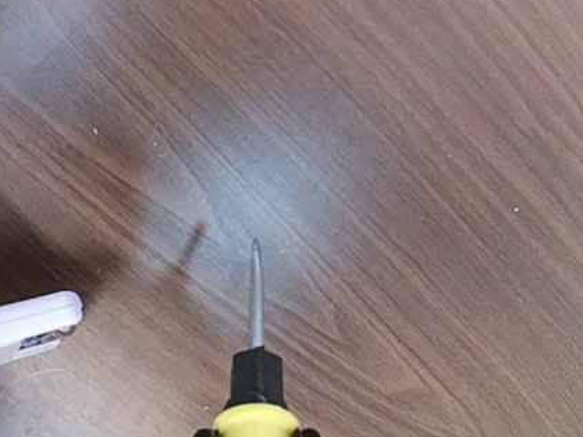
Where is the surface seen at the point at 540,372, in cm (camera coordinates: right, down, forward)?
(18.2, 11.1, 29.9)

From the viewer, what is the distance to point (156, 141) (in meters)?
0.230

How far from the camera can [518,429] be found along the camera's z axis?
11.69 inches

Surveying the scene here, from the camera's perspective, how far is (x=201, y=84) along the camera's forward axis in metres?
0.234

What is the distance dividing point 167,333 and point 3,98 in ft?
0.497

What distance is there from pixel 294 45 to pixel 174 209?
10.9 cm

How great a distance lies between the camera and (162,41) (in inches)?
8.97

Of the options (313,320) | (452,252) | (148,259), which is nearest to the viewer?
(148,259)

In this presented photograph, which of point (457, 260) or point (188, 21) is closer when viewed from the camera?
point (188, 21)

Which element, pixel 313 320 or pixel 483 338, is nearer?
pixel 313 320

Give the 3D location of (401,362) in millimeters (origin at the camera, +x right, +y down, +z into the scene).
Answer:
(66, 85, 268)

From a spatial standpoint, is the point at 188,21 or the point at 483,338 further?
the point at 483,338

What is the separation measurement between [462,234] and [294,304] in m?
0.111

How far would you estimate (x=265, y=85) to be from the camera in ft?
0.795

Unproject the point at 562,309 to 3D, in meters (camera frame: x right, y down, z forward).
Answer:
(0.198, 0.067, 0.301)

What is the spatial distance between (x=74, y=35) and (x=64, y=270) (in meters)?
0.124

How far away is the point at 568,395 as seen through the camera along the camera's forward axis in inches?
12.17

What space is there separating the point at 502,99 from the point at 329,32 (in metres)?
0.124

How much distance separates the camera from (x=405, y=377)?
10.61 inches

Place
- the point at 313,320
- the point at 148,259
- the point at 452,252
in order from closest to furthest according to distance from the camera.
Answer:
the point at 148,259, the point at 313,320, the point at 452,252

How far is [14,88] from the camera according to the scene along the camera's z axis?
210 millimetres

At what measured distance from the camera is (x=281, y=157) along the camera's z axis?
0.806 ft
